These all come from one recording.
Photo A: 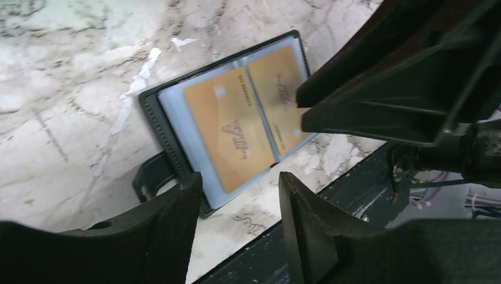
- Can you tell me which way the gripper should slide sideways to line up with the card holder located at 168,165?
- Left.
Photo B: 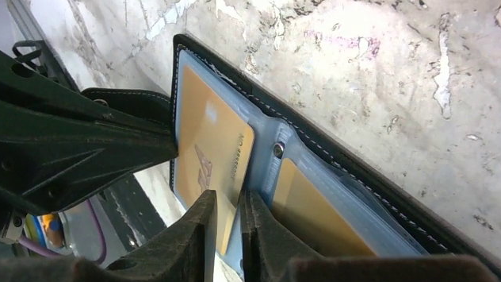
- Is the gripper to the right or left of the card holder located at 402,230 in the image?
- Left.
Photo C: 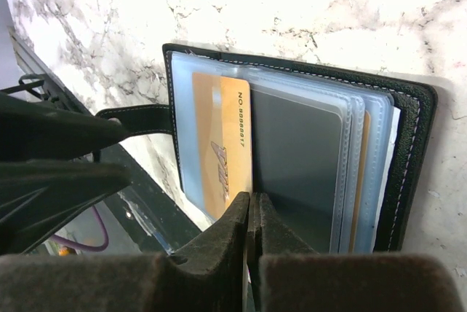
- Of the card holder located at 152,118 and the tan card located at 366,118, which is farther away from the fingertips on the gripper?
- The card holder.
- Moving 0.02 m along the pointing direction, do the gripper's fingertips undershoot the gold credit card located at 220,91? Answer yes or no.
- Yes.
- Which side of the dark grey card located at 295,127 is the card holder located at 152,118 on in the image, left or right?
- Left.
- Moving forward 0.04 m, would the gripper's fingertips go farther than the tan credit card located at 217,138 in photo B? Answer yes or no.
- Yes.
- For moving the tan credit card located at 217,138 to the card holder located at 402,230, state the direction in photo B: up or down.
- Down.
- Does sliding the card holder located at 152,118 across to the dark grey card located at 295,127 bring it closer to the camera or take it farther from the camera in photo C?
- Closer.
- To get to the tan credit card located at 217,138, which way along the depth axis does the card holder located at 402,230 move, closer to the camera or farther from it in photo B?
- Farther.
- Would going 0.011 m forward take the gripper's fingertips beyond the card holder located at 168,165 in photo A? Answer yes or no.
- No.
